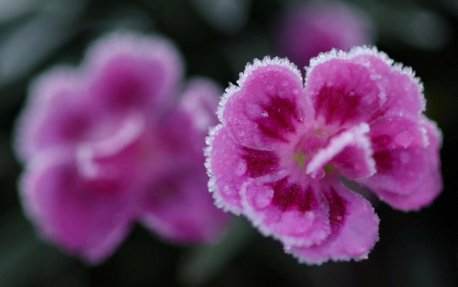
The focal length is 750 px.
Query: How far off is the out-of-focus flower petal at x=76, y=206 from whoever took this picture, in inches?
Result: 4.1 inches
